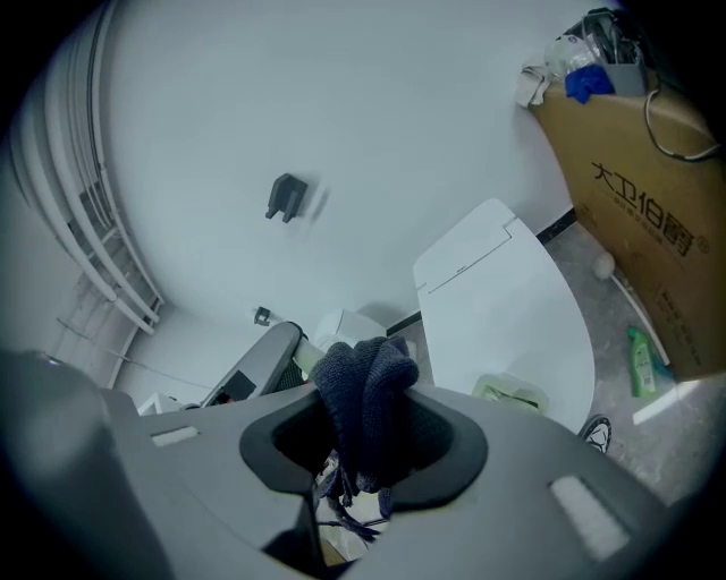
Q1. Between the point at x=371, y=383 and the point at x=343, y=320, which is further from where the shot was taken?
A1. the point at x=343, y=320

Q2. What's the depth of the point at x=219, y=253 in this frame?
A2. 35.1 inches

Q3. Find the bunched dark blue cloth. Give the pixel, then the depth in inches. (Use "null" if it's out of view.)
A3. x=361, y=375, 3.3 inches

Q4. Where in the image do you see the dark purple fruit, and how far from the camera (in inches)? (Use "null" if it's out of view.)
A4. null

